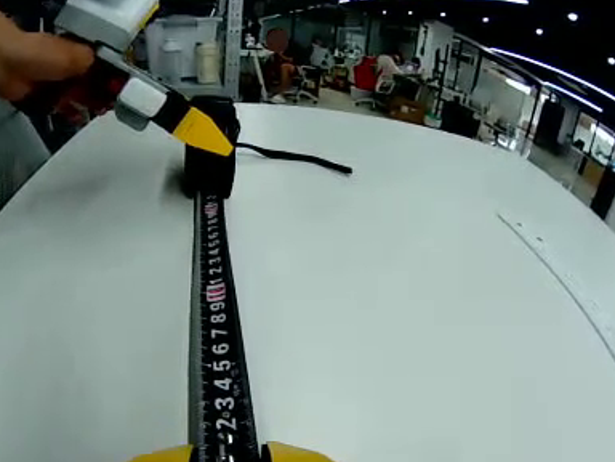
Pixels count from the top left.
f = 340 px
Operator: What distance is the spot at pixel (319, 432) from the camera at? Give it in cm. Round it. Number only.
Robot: 13
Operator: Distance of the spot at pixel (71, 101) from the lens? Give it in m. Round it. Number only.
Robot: 0.22
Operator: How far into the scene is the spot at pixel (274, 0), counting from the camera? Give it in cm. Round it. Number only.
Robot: 493
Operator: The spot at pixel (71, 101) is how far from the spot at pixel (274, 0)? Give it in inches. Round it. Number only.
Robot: 241
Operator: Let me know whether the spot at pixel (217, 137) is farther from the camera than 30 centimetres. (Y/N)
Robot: N
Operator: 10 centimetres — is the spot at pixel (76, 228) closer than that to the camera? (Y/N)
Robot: N
